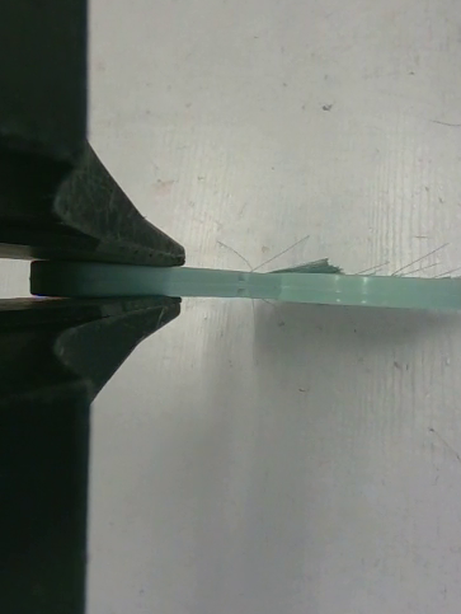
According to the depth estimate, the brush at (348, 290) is 15 centimeters from the camera.
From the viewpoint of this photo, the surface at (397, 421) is 26 centimeters away.
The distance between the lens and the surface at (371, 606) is 25 centimeters.
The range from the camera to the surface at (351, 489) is 26 centimeters.
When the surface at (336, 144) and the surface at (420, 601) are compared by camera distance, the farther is the surface at (336, 144).
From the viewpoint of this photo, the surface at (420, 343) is 26 centimeters away.
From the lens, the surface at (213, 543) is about 27 centimeters away.
